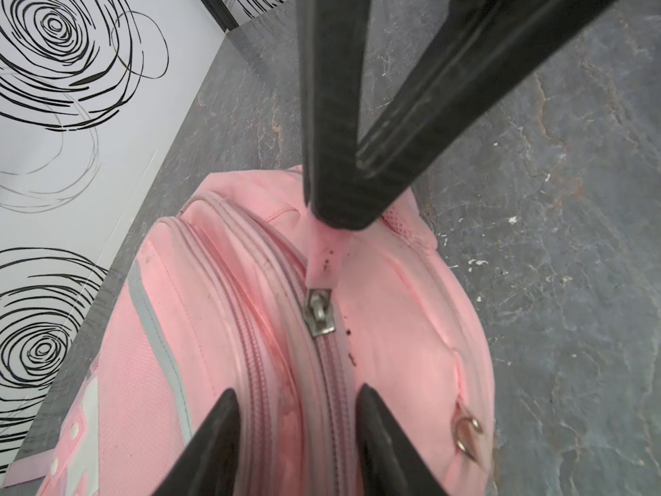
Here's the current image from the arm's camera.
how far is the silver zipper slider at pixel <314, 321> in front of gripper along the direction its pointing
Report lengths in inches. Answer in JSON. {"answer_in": 0.5}
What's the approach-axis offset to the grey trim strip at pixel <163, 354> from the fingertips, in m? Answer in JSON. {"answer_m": 0.039}
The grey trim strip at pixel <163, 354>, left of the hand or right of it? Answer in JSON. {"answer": "left"}
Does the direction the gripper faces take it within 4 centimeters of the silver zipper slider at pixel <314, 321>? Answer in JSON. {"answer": true}
